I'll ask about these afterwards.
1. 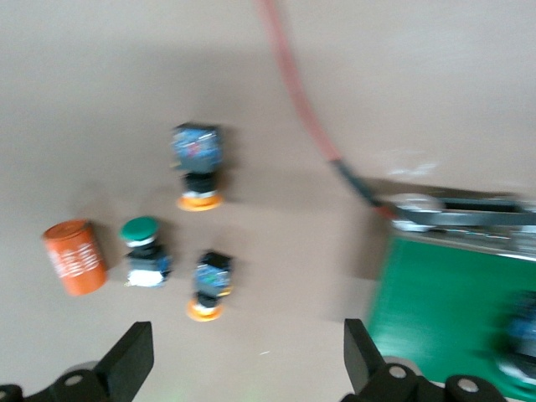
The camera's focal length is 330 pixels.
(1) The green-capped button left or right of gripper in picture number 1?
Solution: left
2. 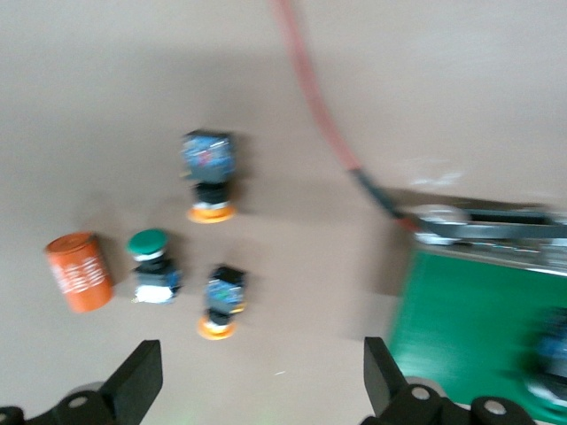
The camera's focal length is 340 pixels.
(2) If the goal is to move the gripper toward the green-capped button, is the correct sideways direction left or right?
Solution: left
